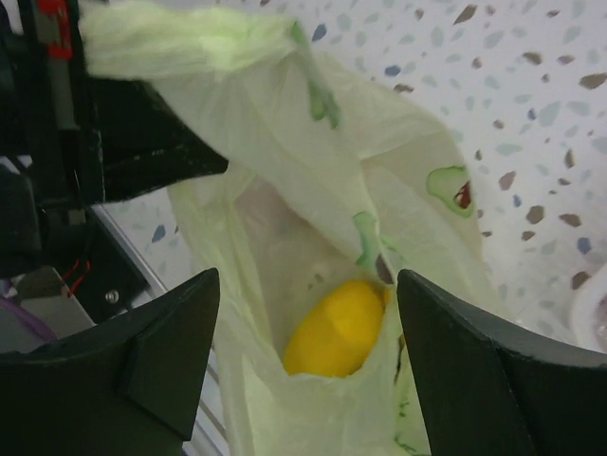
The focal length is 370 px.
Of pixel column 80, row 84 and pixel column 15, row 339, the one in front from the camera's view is pixel column 80, row 84.
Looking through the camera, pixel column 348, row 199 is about 205 millimetres away.
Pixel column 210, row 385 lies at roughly 376 millimetres from the camera.
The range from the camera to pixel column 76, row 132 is 152 millimetres.
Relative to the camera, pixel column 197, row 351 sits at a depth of 120 millimetres.
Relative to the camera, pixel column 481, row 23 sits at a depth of 367 millimetres.
